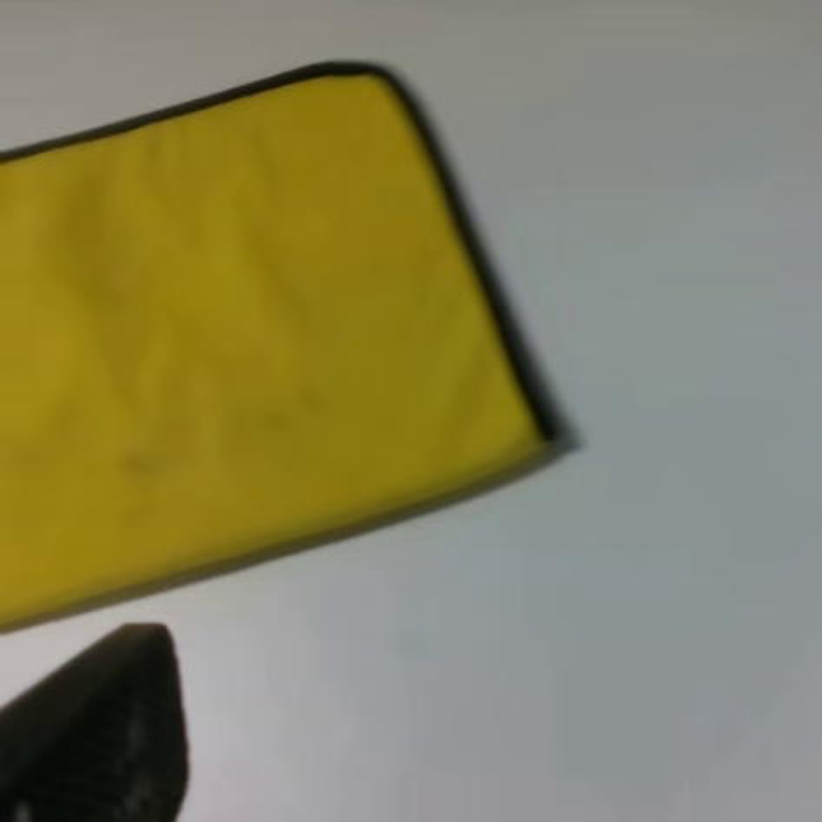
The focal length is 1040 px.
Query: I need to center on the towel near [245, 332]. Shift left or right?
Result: Left
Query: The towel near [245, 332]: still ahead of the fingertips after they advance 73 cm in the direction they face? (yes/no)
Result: No
